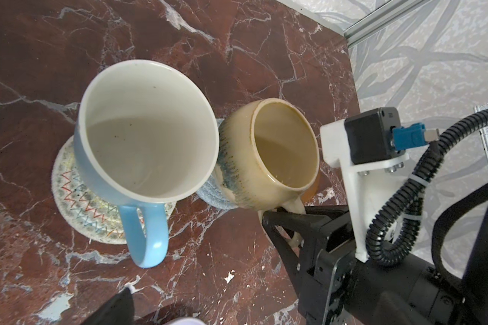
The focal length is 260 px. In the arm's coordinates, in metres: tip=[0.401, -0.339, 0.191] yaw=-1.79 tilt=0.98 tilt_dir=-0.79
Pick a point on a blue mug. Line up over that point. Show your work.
Blue mug: at (151, 98)
Where the gripper would land: (123, 274)
Offset right in the picture: about -0.018 m, after correcting for the viewing angle (in raw pixels, the point is right of the landing spot)
Offset up in the picture: about 0.121 m
Picture right, in the arm's axes = (cos(yaw), sin(yaw)) = (cos(-1.79), sin(-1.79)) = (-0.217, -0.976)
Picture up, in the arm's axes = (-sin(yaw), cos(yaw)) = (0.976, -0.217)
Move = offset right * picture right + offset up * picture up = -0.018 * (-0.217, -0.976) + 0.121 * (0.976, -0.217) = (0.122, -0.009) m
New position = tip + move = (0.401, -0.339) + (0.122, -0.009) = (0.523, -0.348) m
Distance to move = sqrt(0.122^2 + (-0.009)^2) = 0.122 m
Lined up before moving (within 0.02 m)? 0.122 >= 0.02, so no
